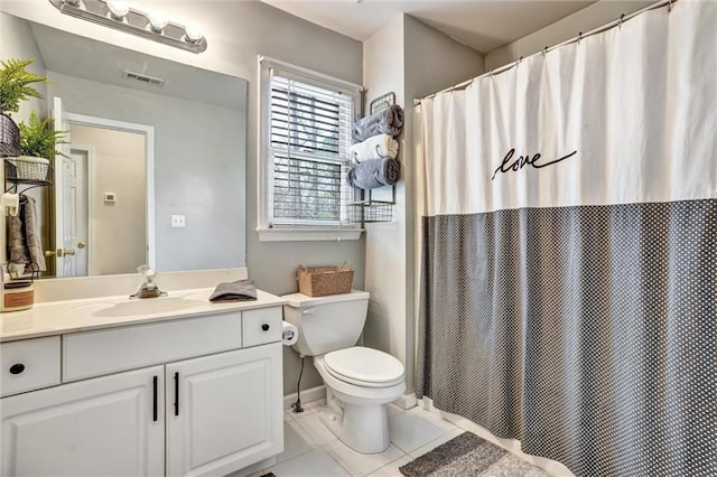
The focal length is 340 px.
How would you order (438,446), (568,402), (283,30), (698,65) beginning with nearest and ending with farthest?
(698,65) → (568,402) → (438,446) → (283,30)

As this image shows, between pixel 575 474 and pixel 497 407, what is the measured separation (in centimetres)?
38

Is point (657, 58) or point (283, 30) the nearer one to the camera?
point (657, 58)

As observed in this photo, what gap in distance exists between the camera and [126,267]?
164 cm

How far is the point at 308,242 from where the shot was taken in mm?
2227

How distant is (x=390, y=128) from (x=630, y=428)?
177cm

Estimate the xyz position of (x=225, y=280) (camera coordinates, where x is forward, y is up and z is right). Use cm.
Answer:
(189, -23, -73)

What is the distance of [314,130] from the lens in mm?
2238

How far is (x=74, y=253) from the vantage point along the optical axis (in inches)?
60.2

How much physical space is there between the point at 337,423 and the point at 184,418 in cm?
91

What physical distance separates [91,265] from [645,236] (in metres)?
2.30

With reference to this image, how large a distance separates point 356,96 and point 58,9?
158cm

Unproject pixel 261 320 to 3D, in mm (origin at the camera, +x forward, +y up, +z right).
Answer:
(1541, -370, -435)

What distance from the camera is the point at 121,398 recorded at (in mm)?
1234

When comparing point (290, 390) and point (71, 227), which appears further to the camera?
point (290, 390)

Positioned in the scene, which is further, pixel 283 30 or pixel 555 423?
pixel 283 30

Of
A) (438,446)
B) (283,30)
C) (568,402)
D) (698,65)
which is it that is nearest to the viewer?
(698,65)

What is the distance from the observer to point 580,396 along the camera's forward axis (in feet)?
4.69

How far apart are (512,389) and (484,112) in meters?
1.40

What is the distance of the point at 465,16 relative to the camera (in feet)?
7.12

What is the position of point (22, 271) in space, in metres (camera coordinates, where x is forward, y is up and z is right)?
(1.40, -0.13, -1.37)

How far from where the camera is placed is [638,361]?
1.28 m

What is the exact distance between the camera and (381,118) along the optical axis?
207 cm
